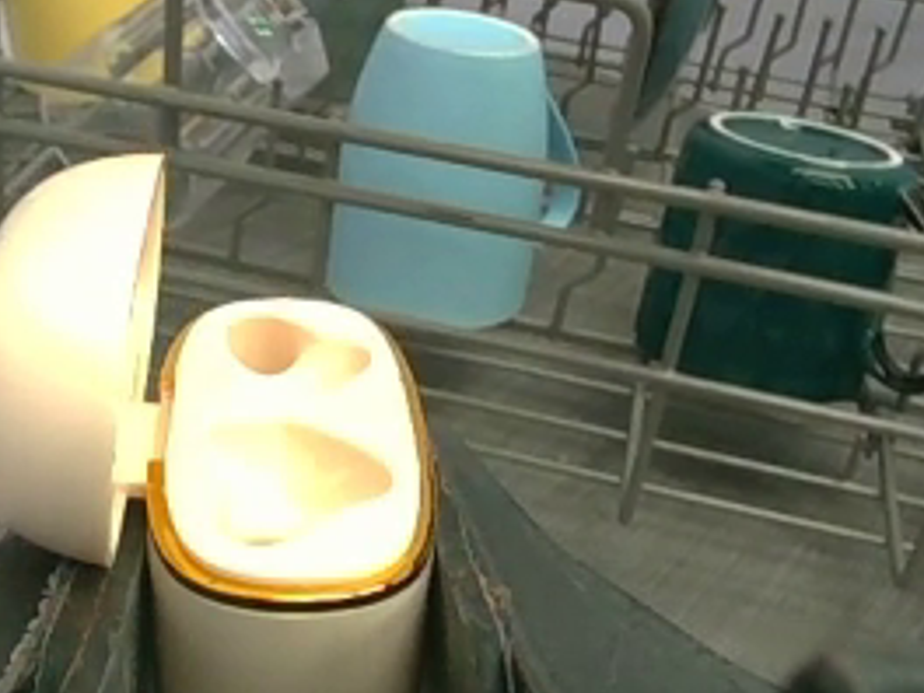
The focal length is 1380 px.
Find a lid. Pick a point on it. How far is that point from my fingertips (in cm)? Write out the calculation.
Where the fingertips would meet: at (287, 460), depth ≈ 14.9 cm
Lid: at (61, 299), depth ≈ 9.8 cm
Forward = object depth - fingertip depth = 9.8 - 14.9 = -5.1 cm
Right of the fingertips ≈ -1.5 cm
Down from the fingertips ≈ -1.8 cm
Distance = √(forward² + right² + down²) = √((-5.1)² + (-1.5)² + (-1.8)²) = 5.6 cm
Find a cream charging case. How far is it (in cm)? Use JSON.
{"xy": [281, 474], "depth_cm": 11.2}
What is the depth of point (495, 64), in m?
0.484
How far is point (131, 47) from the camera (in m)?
0.522
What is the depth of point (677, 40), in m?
0.618
